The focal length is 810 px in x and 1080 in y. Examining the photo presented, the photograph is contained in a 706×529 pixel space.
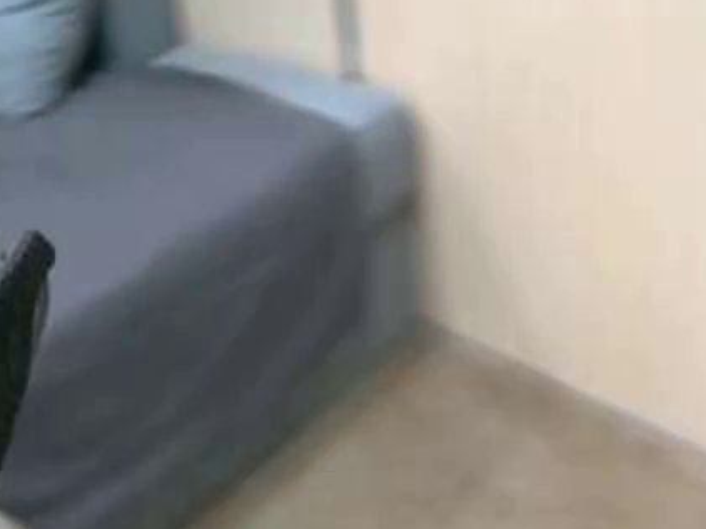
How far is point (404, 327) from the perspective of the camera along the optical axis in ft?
4.129

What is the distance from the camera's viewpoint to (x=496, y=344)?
46.79 inches

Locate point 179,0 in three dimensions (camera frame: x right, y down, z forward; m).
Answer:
(-0.315, -0.357, 1.496)

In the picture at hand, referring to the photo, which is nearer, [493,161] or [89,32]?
[493,161]

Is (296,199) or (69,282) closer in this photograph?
(69,282)

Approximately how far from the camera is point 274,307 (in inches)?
39.15

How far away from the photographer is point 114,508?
34.41 inches

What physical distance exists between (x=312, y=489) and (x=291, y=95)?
1.403ft

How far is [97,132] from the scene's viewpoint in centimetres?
119.7

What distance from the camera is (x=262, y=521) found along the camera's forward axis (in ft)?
3.311

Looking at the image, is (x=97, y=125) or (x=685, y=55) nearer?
(x=685, y=55)

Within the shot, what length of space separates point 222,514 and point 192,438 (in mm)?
130

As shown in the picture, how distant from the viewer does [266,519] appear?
3.325 feet

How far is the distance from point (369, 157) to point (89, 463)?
468 mm

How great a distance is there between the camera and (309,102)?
3.806 feet

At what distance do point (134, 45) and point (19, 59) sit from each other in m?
0.211

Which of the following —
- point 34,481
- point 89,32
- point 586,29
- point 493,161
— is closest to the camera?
point 34,481

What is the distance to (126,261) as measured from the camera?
870mm

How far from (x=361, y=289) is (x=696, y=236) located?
42.0cm

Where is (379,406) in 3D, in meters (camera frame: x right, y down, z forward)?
(0.037, 0.150, 1.151)

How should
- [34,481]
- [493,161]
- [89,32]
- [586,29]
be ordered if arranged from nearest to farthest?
[34,481]
[586,29]
[493,161]
[89,32]

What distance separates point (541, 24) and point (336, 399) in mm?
473

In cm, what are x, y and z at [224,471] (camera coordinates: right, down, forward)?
(-15.9, 19.3, 101.3)
